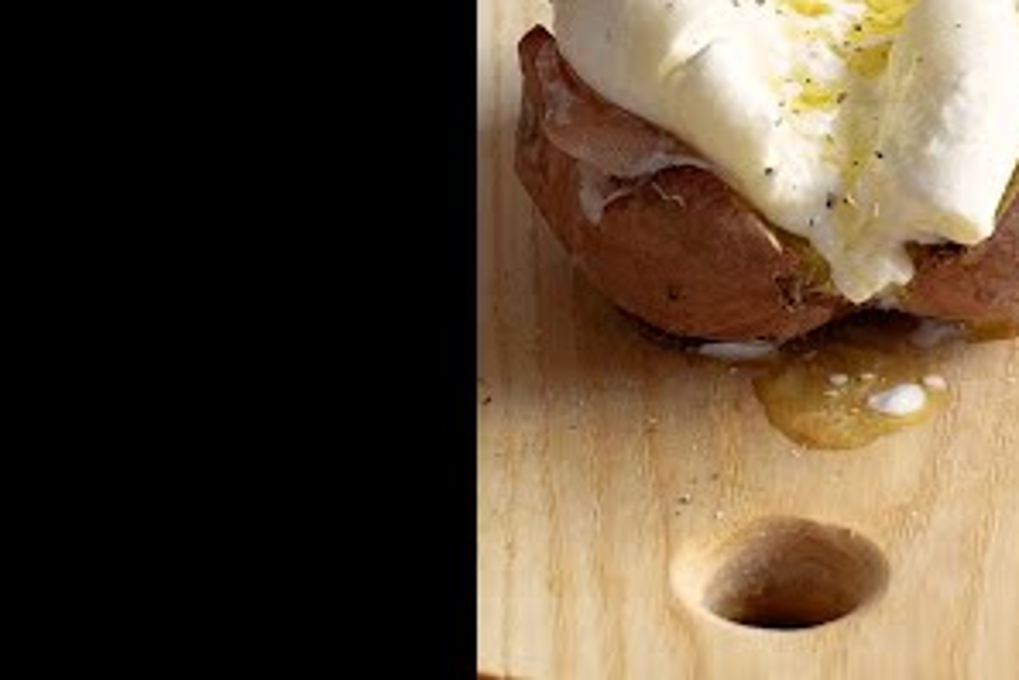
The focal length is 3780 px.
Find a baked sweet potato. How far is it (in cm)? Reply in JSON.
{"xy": [777, 273], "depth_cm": 67.4}
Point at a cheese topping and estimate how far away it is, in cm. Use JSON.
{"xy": [821, 60], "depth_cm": 69.0}
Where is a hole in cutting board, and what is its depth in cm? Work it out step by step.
Position in the image: (783, 575)
Edges: (681, 582), (886, 571)
Span in the image = √((886 - 681)² + (582 - 571)²) = 205 px
Real span ≈ 3.6 cm
Distance from the camera = focal length × real span / span in the image = 3780 × 3.6 / 205 = 66.4 cm
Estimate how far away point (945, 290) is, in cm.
68.2
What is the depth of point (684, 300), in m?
0.683
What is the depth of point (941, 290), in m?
0.682
